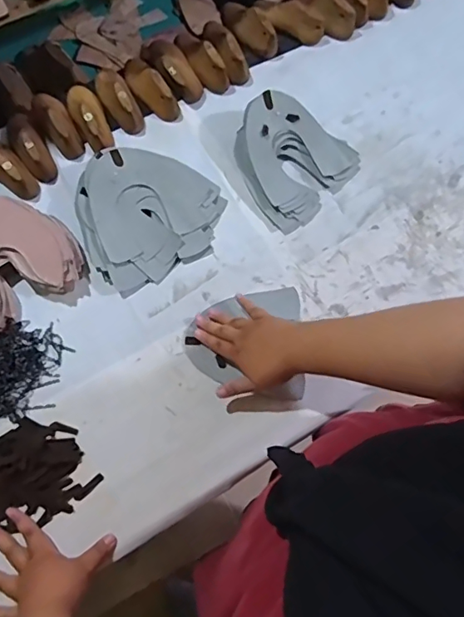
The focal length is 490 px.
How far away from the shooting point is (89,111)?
788mm

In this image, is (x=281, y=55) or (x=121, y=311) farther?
(x=281, y=55)

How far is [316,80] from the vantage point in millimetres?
852

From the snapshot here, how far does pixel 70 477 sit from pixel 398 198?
2.086ft

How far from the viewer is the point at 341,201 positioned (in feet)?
2.581

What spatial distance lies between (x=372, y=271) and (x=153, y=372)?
35.6 centimetres

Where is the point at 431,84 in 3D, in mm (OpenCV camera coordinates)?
(342, -384, 859)

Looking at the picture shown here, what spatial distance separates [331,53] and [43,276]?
0.637 meters

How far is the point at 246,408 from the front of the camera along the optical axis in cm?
66.7

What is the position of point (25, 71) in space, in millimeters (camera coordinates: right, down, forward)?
(-442, -507, 1052)

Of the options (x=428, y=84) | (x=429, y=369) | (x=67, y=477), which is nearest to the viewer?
(x=429, y=369)

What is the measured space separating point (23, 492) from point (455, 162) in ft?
2.666

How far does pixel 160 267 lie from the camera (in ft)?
2.396

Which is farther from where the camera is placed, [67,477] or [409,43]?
[409,43]

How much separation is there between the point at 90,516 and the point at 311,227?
1.704ft

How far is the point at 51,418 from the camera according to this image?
0.661 meters

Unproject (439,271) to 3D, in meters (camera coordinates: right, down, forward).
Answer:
(0.309, -0.055, 0.739)

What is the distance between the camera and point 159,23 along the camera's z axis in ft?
3.667

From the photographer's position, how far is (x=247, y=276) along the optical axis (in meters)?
0.736

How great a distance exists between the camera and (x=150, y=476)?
2.101 ft

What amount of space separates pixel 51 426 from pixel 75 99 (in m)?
0.525

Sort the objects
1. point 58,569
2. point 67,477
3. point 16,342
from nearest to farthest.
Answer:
point 58,569 → point 67,477 → point 16,342

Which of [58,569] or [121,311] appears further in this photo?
[121,311]
